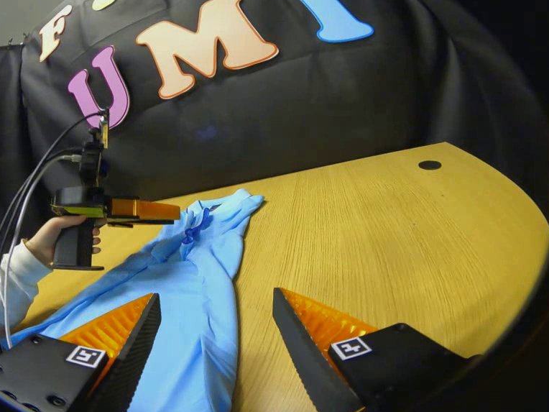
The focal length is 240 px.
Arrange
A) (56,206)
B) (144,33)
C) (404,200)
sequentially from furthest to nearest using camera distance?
(144,33), (404,200), (56,206)

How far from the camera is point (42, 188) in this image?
0.66 meters

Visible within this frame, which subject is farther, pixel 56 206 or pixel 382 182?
pixel 382 182

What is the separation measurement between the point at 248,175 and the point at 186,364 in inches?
23.44

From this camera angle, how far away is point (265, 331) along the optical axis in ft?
0.64

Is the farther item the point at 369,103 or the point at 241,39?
the point at 369,103

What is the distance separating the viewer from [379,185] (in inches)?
17.28

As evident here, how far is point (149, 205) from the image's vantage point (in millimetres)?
289

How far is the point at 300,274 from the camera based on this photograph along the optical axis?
0.27 meters

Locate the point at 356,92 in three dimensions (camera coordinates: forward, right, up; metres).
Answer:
(0.536, 0.250, 0.340)

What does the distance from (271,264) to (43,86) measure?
3.798 feet

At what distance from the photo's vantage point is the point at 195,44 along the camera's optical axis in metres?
0.46

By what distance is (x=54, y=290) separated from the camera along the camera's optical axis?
0.30m

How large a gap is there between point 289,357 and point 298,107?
0.60 metres

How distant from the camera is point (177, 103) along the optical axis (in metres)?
0.56

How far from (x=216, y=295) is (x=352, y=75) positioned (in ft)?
2.13

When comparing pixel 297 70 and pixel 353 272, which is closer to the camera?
pixel 353 272

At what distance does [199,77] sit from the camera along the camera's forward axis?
0.52 m

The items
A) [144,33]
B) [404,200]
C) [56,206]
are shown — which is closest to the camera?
[56,206]

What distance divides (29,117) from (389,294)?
1391mm

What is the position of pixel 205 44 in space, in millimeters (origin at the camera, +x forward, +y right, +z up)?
(462, -153, 505)

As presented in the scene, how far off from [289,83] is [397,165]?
1.185ft

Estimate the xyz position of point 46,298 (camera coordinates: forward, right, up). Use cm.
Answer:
(27.4, -47.7, -25.4)
